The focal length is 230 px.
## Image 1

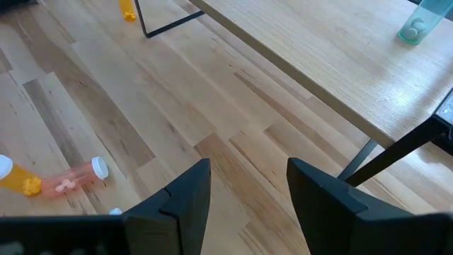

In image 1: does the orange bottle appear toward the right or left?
Left.

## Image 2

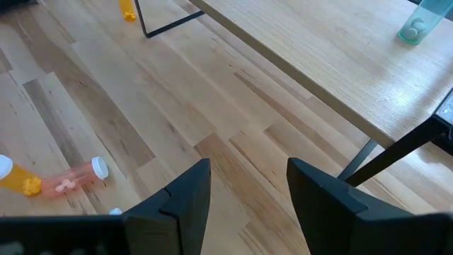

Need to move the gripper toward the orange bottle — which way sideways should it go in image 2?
Left.

